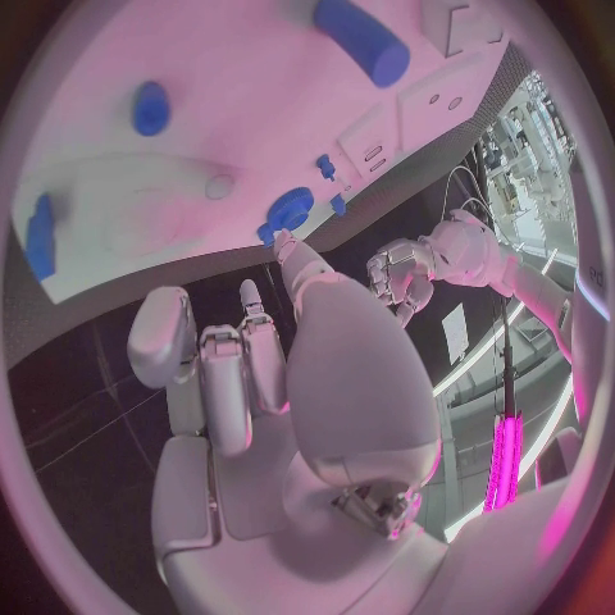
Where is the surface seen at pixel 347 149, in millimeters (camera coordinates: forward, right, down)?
(138, 44, -122)

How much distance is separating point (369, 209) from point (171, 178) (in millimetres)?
459

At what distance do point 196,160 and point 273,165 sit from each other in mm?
64

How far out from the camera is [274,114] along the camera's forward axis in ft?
0.253

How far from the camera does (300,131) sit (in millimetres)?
101

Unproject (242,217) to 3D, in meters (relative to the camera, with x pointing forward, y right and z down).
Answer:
(0.165, -0.063, -0.075)

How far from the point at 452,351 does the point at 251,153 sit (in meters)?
1.415

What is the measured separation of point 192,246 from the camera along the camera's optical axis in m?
0.154

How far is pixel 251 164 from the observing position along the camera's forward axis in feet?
0.353

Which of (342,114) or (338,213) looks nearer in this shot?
(342,114)

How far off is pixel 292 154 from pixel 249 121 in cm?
5.5

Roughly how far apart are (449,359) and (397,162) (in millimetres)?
1238

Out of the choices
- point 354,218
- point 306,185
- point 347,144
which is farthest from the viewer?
point 354,218

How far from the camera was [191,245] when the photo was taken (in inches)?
5.95

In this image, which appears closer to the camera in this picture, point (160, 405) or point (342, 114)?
point (342, 114)

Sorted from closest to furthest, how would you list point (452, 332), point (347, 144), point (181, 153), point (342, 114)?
point (181, 153), point (342, 114), point (347, 144), point (452, 332)

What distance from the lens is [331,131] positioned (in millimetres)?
115

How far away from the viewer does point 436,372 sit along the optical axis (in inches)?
37.96

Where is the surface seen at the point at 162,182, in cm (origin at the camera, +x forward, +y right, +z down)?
(7.2, -8.4, -5.9)

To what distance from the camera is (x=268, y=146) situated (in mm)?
100

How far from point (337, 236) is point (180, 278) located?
464mm

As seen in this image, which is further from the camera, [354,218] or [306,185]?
[354,218]

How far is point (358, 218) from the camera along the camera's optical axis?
45.5cm
